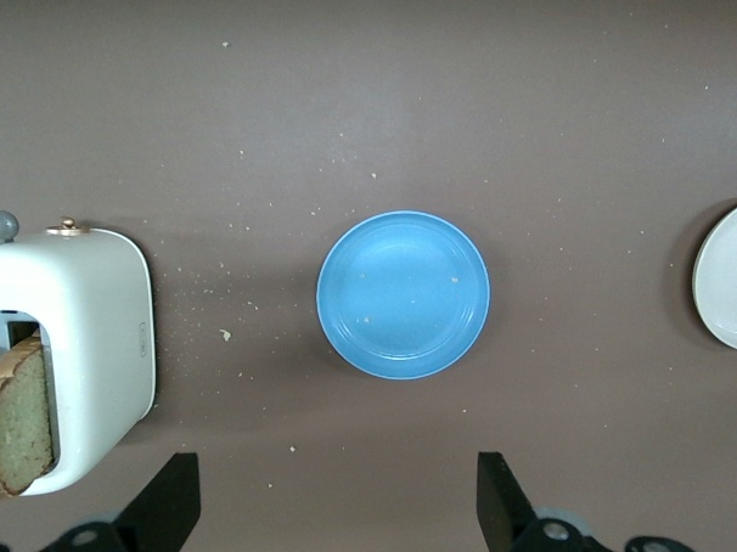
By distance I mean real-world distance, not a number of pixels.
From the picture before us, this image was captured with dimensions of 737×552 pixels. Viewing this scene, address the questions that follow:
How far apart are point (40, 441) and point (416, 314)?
38.4 centimetres

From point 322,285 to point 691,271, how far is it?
457 millimetres

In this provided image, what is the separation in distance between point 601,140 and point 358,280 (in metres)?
0.326

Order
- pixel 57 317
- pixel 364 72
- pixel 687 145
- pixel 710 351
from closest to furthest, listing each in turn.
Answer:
pixel 57 317 → pixel 364 72 → pixel 687 145 → pixel 710 351

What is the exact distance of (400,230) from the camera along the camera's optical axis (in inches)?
21.18

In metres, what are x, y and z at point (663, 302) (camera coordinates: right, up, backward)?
(0.371, -0.033, -0.586)

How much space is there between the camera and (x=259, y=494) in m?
0.598

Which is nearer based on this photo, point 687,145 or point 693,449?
point 687,145

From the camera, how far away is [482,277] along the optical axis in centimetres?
54.2

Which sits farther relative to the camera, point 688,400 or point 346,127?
point 688,400

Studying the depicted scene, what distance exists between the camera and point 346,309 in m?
0.554

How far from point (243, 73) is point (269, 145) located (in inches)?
3.11

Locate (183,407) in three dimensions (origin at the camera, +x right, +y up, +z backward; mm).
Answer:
(-226, -161, -571)

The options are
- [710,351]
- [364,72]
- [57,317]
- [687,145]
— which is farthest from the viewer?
[710,351]

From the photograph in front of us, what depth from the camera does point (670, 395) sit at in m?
0.609

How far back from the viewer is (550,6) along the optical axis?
0.517m

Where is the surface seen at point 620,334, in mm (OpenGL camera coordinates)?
(319, -75, -590)

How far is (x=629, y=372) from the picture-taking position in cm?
60.0

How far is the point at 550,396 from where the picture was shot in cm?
59.9

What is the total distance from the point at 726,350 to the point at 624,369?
138 mm

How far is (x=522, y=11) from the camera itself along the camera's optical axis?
0.516 meters

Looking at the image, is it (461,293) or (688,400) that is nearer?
(461,293)

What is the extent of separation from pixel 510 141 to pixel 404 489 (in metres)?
0.453
